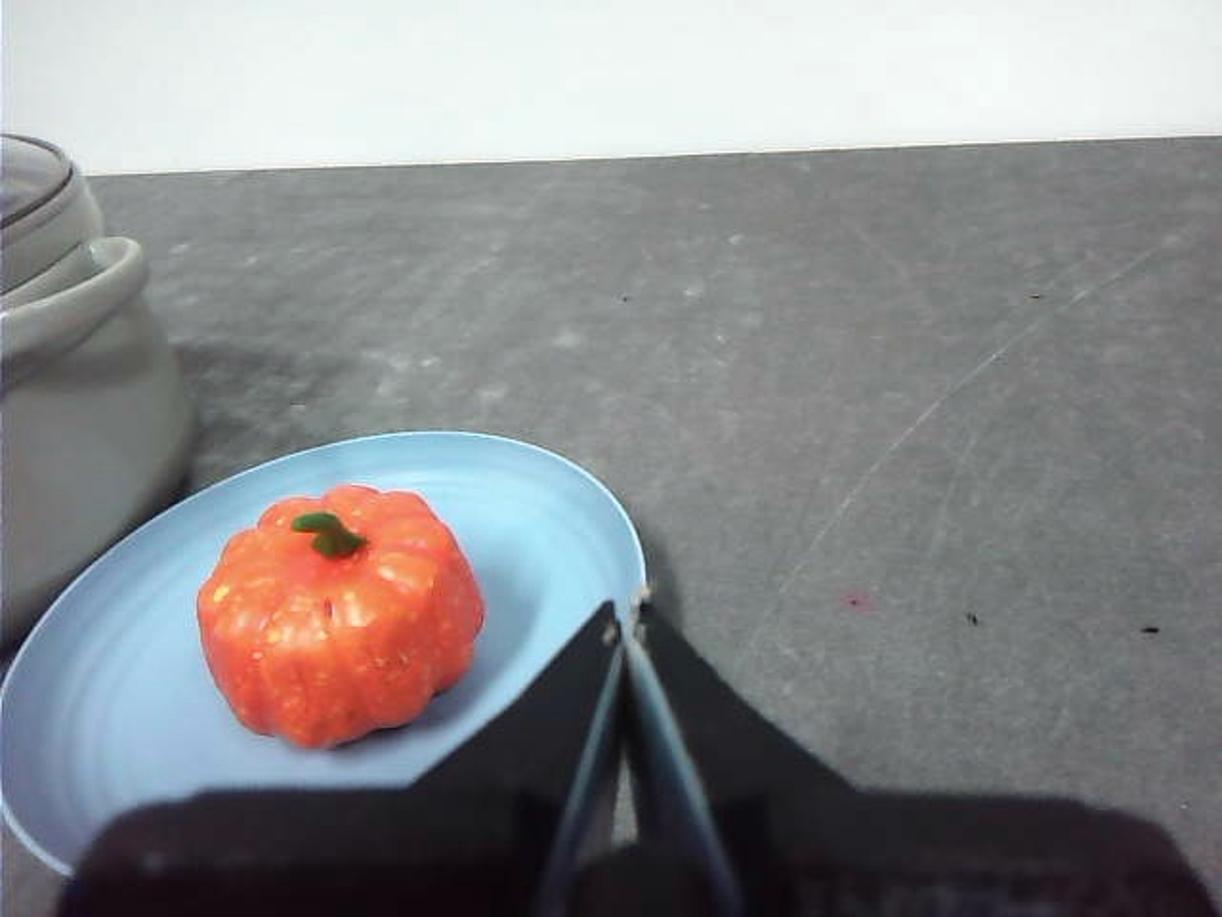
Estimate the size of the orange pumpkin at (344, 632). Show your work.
True span: about 7.4 cm
Endpoints: (303, 497), (374, 727)
Span in the image = sqrt((374 - 303)^2 + (727 - 497)^2) = 241 px
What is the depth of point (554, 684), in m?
0.098
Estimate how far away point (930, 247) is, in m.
0.524
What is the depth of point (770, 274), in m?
0.515
